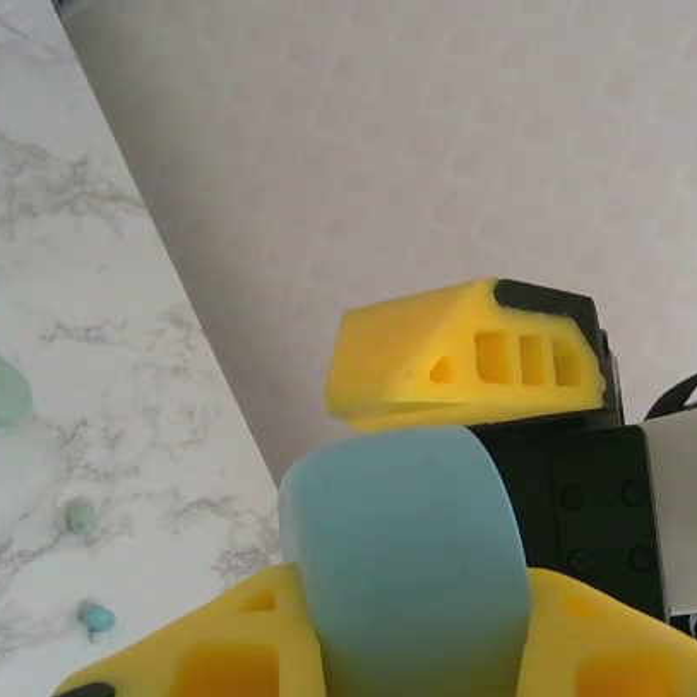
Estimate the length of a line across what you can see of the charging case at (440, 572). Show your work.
True size ≈ 2.6 cm
Edge pixels: (307, 610), (522, 550)
Apparent size = sqrt((522 - 307)^2 + (610 - 550)^2) = 223 px
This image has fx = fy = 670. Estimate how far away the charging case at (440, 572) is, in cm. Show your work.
Distance from the camera = focal length * true size / apparent size = 670 * 2.6 / 223 = 7.8 cm
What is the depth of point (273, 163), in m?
0.692
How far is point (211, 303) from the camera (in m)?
0.745
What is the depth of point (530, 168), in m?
0.632
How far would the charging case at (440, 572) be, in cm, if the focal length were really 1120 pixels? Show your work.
Distance from the camera = focal length * true size / apparent size = 1120 * 2.6 / 223 = 13.1 cm
